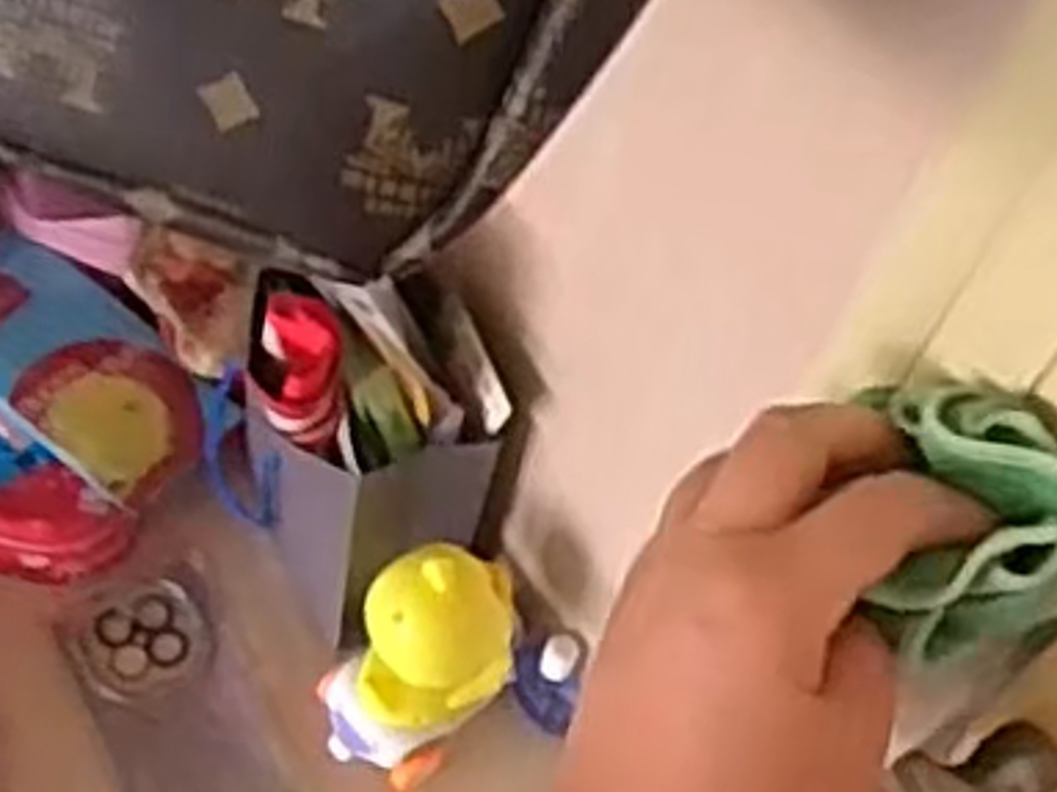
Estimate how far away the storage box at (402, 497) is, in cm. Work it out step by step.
Edge pixels: (342, 285), (342, 646)
True size ≈ 14.5 cm
Size in the image = 646 - 285 = 361 px
Focal length ≈ 1750 px
Depth = focal length × true size / size in the image = 1750 × 14.5 / 361 = 70.3 cm
